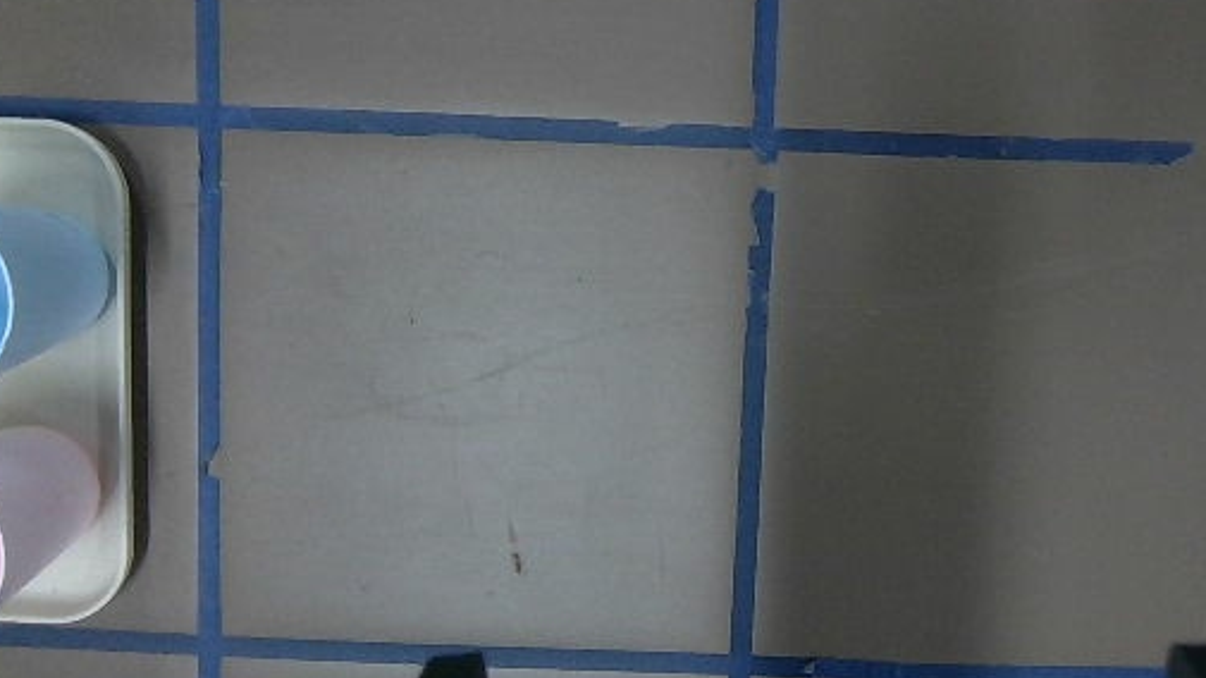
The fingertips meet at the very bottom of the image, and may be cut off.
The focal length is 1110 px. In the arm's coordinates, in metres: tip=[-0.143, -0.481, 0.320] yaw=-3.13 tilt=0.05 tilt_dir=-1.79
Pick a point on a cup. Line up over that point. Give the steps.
Cup: pixel (37, 270)
Spot straight below the gripper: (761, 354)
Error right in the image ≈ -0.279 m
Error up in the image ≈ 0.045 m
Image right, in the arm's axes = (cos(yaw), sin(yaw)) = (cos(-3.13), sin(-3.13)) = (-1.000, -0.012)
Image up, in the arm's axes = (-sin(yaw), cos(yaw)) = (0.012, -1.000)
Move = error right · image right + error up · image up = -0.279 · (-1.000, -0.012) + 0.045 · (0.012, -1.000) = (0.280, -0.042) m
New position = tip + move = (-0.143, -0.481) + (0.280, -0.042) = (0.137, -0.523) m
Distance to move = √(0.280² + (-0.042)²) = 0.283 m
Lined up before the move (within 0.02 m)? 0.283 ≥ 0.02, so no
